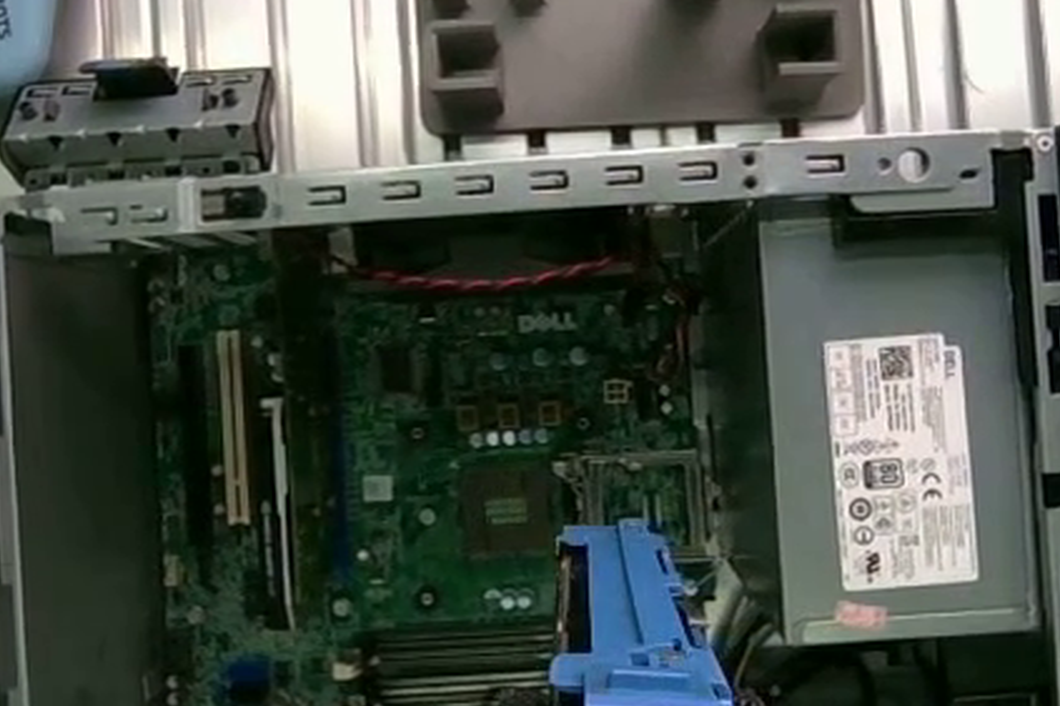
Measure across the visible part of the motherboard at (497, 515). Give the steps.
Real span ~ 24.3 cm
Endpoints: (165, 528), (708, 507)
Span in pixels = sqrt((708 - 165)**2 + (528 - 507)**2) = 543 px
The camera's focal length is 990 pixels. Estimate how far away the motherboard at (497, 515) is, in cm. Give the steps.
Distance = focal length * real span / span in pixels = 990 * 24.3 / 543 = 44.3 cm
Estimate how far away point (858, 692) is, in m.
0.450
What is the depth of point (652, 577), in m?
0.198
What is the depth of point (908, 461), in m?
0.306
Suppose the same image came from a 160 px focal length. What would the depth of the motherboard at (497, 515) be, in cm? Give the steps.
Distance = focal length * real span / span in pixels = 160 * 24.3 / 543 = 7.2 cm
